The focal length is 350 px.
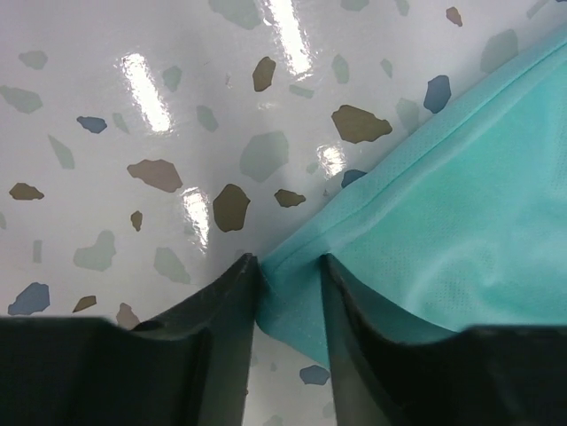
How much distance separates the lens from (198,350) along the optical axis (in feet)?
0.200

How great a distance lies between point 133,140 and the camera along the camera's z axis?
143mm

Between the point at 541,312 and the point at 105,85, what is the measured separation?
234mm

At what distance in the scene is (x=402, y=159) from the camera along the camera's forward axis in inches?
5.74

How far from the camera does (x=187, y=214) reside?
0.152 m

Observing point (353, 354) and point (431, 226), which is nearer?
point (353, 354)

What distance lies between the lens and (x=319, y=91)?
0.145 metres

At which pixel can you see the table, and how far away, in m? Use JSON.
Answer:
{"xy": [133, 134], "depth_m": 0.142}

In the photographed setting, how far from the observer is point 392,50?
144 mm

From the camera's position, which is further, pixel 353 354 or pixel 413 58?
pixel 413 58

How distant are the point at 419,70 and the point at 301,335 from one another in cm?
13.1

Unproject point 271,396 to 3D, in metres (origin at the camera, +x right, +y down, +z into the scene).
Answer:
(-0.010, 0.092, 0.179)

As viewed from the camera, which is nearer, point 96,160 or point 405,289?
point 96,160

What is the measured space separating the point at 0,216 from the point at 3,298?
3.8 centimetres

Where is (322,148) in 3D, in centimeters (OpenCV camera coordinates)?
(1.4, -3.0, 15.1)

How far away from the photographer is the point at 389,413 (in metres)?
0.060

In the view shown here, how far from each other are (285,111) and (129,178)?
0.072m

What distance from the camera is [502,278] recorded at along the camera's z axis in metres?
0.173
